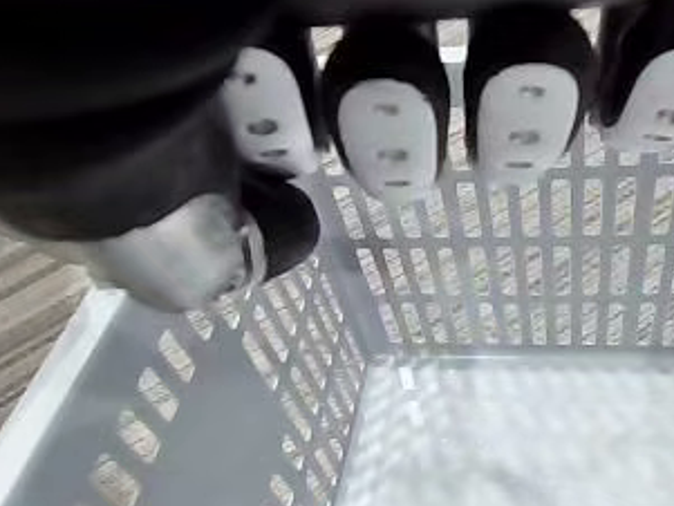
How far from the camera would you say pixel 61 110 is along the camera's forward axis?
64 mm

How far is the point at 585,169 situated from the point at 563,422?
153mm

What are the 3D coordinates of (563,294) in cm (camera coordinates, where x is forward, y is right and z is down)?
(35.0, 12.0, 2.2)

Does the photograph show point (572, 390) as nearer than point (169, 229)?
No

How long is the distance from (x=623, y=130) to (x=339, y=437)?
31.3 centimetres

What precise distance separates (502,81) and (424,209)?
9.56 inches

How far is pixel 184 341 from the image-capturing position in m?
0.25

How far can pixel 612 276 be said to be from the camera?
331mm

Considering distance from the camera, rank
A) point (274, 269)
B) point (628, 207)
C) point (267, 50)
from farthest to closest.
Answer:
point (628, 207), point (274, 269), point (267, 50)

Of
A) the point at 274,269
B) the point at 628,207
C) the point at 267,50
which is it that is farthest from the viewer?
the point at 628,207

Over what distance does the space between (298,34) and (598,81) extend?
43 mm

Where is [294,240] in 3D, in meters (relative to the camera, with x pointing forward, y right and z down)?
(0.121, -0.007, -0.002)

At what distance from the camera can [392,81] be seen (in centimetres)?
8.3

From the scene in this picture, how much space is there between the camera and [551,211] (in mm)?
306

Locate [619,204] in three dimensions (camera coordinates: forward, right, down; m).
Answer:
(0.296, 0.128, -0.022)

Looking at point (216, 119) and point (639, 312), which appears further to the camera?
point (639, 312)

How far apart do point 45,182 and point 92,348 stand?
5.91 inches

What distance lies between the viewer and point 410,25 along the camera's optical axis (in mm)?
84

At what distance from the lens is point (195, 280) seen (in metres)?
0.10

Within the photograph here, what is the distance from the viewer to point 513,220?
1.042 ft

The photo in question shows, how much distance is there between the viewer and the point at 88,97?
64mm
